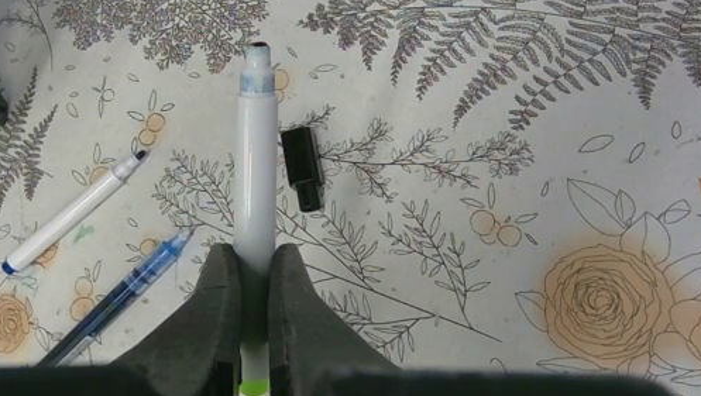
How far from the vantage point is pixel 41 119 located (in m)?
0.29

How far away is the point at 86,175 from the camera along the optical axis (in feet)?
0.90

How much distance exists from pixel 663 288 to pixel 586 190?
41 millimetres

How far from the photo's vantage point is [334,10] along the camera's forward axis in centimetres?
26.9

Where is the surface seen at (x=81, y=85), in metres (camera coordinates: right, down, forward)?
(-0.134, -0.056, 0.287)

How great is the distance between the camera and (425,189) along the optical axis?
246mm

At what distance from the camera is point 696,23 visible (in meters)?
0.24

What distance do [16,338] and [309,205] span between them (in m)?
0.15

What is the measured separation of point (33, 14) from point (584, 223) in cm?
28.2

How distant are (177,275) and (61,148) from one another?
9.1cm

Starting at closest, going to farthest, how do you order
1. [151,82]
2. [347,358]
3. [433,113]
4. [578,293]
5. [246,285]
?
[347,358] → [246,285] → [578,293] → [433,113] → [151,82]

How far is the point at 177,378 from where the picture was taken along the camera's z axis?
0.07 m

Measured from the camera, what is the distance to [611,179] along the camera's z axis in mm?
235

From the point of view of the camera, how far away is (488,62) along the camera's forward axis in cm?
25.2

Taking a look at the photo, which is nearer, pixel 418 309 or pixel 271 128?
pixel 271 128

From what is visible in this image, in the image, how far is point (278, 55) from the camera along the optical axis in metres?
0.27

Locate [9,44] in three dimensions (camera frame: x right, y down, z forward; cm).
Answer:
(-18.2, -8.2, 30.1)

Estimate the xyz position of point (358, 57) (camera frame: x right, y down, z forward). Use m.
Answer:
(0.003, -0.060, 0.262)

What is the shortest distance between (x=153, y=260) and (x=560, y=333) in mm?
160

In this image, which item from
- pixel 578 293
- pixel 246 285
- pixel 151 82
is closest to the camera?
pixel 246 285

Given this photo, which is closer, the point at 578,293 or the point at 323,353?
the point at 323,353

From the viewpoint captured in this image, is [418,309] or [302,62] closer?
[418,309]

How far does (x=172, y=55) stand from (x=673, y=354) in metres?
0.23
